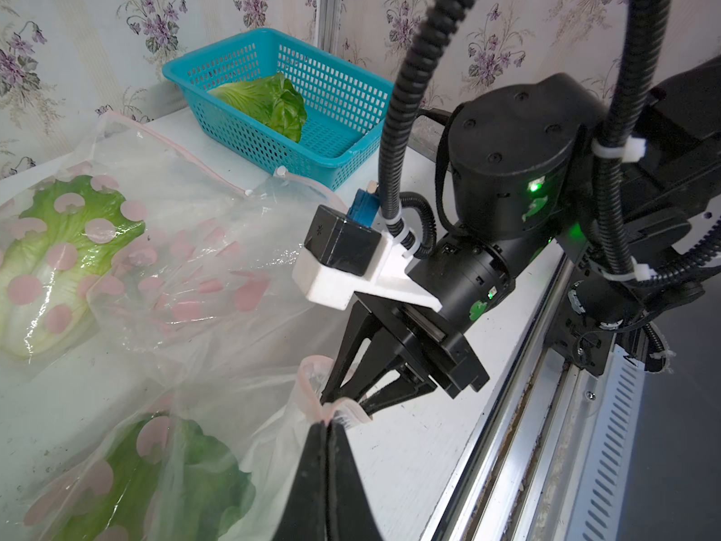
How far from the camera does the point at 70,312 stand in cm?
27.6

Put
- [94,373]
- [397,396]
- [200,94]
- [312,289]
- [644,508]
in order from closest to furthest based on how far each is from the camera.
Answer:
[312,289]
[397,396]
[94,373]
[644,508]
[200,94]

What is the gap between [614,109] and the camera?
129 millimetres

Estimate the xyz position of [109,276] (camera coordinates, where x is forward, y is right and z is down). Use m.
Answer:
(0.293, -0.265, 0.006)

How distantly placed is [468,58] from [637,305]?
548mm

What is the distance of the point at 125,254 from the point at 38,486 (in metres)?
0.210

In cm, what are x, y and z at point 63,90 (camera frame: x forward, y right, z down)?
(43.0, -47.3, -26.8)

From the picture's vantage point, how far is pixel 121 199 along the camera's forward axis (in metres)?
0.313

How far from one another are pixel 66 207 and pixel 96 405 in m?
0.193

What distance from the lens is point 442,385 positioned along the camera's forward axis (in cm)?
19.9

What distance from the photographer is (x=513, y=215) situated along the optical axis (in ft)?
0.568

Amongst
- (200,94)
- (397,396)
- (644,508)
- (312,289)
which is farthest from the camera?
(200,94)

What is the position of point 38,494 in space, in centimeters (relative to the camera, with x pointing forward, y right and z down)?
(24.1, -28.5, 18.6)

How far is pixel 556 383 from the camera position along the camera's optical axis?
1.367 ft

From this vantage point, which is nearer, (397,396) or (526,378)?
(397,396)

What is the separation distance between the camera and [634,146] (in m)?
0.145

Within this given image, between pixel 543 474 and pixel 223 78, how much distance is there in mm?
738

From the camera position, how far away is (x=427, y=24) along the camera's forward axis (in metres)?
0.085

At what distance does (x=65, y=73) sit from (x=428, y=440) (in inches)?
27.96

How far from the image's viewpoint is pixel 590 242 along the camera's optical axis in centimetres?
18.9

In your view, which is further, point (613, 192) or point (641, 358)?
point (641, 358)

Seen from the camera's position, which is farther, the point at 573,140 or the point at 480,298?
the point at 480,298

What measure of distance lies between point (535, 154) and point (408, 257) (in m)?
0.073
